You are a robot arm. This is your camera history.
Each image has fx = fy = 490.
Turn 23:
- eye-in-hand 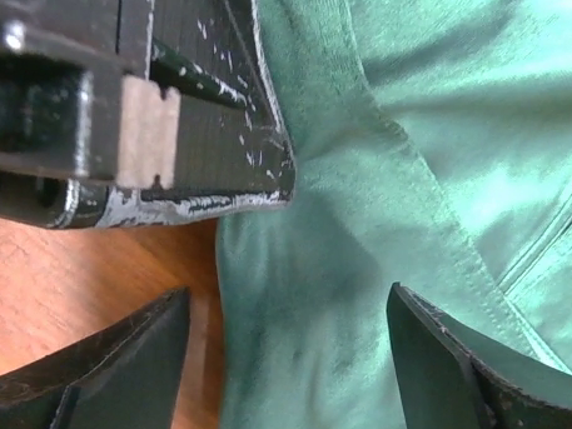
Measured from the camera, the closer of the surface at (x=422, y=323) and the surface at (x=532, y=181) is the surface at (x=422, y=323).
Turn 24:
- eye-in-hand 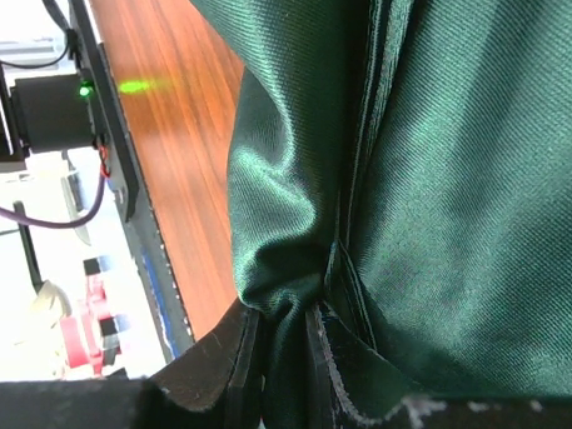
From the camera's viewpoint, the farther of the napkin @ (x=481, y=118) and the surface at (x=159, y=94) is the surface at (x=159, y=94).
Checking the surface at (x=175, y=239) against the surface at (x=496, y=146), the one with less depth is the surface at (x=496, y=146).
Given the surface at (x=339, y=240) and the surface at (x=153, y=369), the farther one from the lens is the surface at (x=153, y=369).
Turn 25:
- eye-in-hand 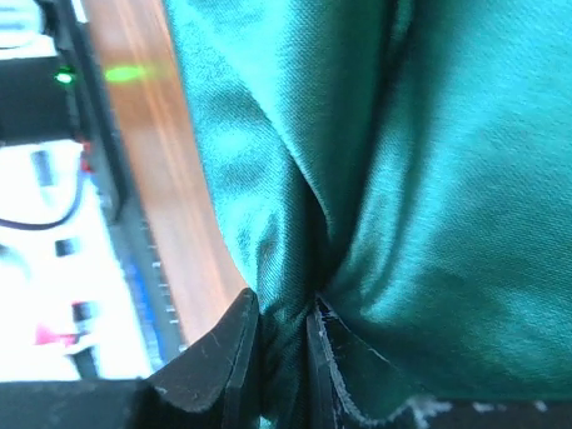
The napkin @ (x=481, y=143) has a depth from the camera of eight centimetres.
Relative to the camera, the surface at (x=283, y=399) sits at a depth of twelve centimetres.
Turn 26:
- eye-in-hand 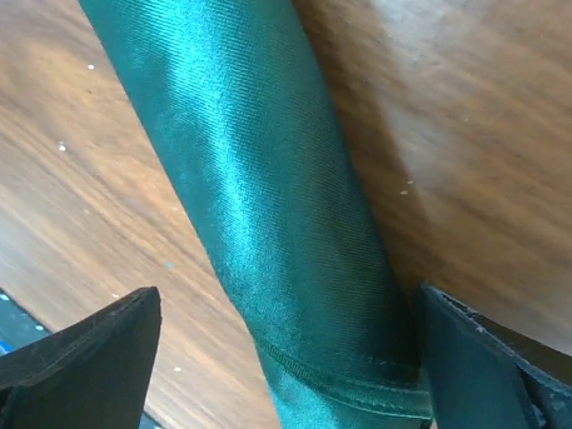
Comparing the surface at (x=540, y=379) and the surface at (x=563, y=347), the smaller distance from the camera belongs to the surface at (x=540, y=379).
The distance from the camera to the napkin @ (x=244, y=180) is eleven centimetres.
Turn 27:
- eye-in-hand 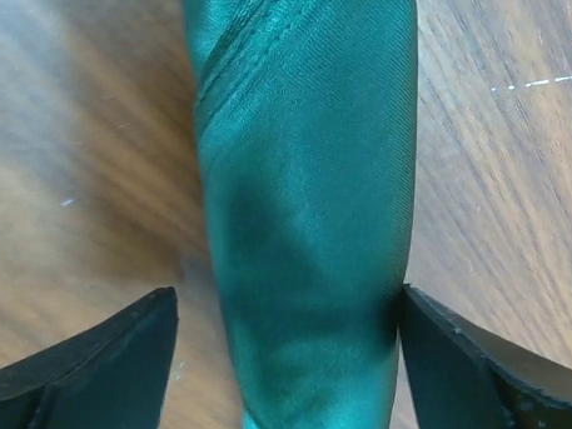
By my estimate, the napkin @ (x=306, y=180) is eleven centimetres from the camera.
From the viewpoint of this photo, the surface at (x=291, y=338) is thirteen centimetres away.
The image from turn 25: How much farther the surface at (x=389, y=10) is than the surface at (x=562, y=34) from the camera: two centimetres.
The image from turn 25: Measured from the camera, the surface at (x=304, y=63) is nine centimetres away.
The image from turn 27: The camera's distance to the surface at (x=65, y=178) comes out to fourteen centimetres.
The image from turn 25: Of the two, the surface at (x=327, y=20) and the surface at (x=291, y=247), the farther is the surface at (x=291, y=247).
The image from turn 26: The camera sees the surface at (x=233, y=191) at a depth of eleven centimetres.
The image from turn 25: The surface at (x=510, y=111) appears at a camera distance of eight centimetres.
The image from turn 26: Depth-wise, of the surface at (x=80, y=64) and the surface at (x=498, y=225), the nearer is the surface at (x=498, y=225).
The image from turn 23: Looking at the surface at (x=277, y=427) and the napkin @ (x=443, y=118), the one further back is the surface at (x=277, y=427).
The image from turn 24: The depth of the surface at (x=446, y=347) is ten centimetres.
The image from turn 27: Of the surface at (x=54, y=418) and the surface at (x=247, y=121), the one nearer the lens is the surface at (x=54, y=418).
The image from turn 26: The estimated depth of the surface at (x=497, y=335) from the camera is ten centimetres.
